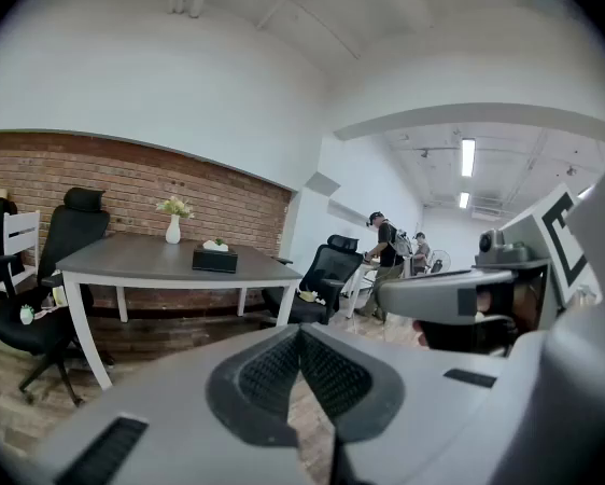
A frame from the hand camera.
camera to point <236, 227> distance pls 4.8 feet
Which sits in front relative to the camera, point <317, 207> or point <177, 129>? Point <177, 129>
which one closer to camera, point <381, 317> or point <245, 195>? Point <245, 195>
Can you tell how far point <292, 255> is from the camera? 5.6 feet
